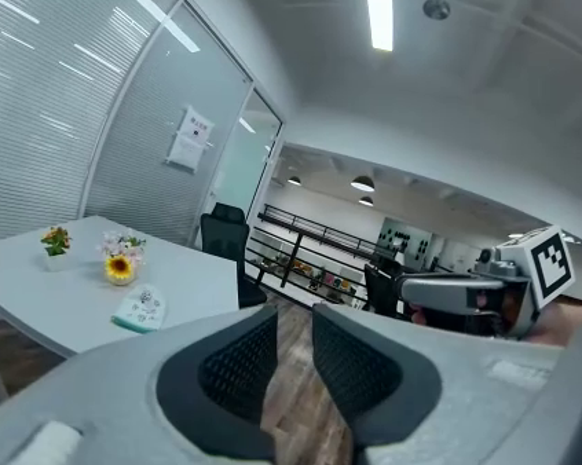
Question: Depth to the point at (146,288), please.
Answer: 0.64m

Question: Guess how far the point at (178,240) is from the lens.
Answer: 1.96m

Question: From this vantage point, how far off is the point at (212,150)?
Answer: 1.90m

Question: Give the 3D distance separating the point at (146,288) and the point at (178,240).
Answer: 1.47m

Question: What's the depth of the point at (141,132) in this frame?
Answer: 1.21m

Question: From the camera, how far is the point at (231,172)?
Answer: 2.33m

